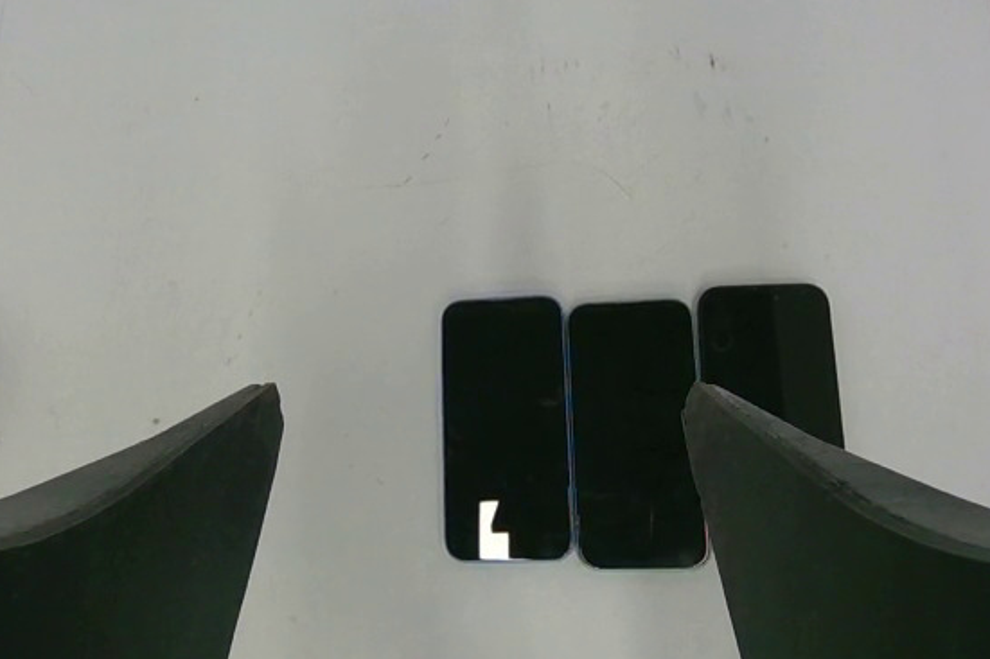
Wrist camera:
tool tip to the black phone @ (768, 334), distance please
Reply in plain English.
Answer:
The black phone @ (768, 334) is located 28.5 cm from the end effector's fingertips.
